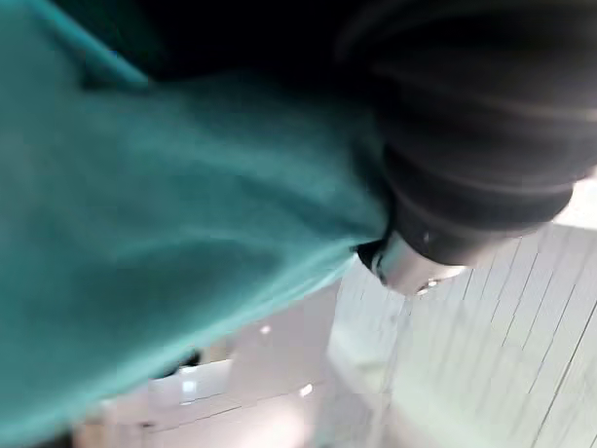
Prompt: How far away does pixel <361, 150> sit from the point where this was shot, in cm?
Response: Roughly 7.8 centimetres

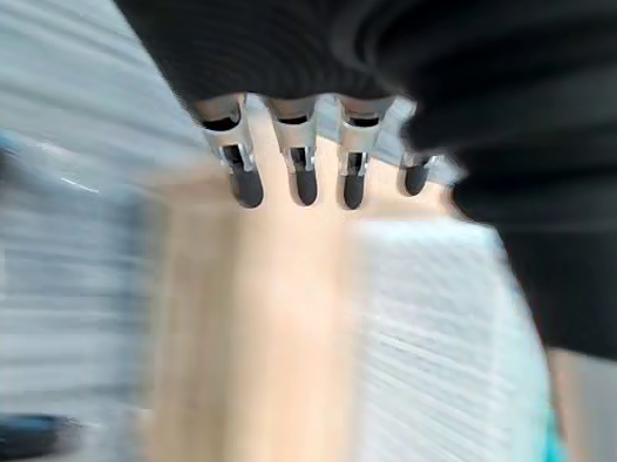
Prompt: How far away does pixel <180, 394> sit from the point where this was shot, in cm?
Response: Roughly 23.0 centimetres

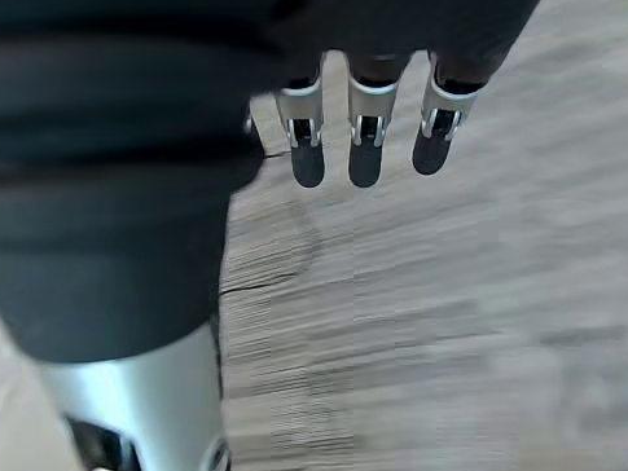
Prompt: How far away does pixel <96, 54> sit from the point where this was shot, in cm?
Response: Roughly 4.3 centimetres

